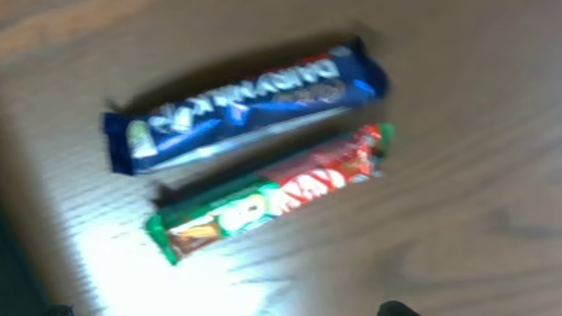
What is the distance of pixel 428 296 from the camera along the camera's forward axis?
308mm

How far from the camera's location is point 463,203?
29.3 cm

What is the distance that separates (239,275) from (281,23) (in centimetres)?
15.0

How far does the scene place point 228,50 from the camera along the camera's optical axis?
0.24 m

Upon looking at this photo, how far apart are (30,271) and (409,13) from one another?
0.860 ft

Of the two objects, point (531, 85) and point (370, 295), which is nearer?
point (531, 85)

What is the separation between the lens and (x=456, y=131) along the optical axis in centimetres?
27.9

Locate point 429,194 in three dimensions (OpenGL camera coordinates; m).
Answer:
(0.087, -0.022, -0.287)

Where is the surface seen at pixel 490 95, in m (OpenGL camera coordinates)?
(0.116, 0.035, -0.276)

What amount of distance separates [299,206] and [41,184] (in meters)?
0.15

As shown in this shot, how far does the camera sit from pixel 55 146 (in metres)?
0.24

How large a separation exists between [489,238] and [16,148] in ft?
0.94

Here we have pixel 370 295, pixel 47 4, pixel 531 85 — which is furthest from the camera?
pixel 370 295

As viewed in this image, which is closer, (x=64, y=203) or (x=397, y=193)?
(x=64, y=203)

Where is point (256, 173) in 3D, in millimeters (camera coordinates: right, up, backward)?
(-14, -9, -253)

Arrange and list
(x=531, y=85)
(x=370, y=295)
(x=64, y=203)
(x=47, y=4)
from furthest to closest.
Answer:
(x=370, y=295) → (x=531, y=85) → (x=64, y=203) → (x=47, y=4)

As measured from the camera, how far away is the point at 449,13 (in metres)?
0.26

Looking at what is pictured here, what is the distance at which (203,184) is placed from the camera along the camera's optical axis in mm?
262

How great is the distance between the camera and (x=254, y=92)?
0.23 metres

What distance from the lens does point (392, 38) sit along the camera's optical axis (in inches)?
10.13

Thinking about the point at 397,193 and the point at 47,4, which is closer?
the point at 47,4

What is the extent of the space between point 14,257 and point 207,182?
0.12 meters

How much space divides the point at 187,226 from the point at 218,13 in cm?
11.3
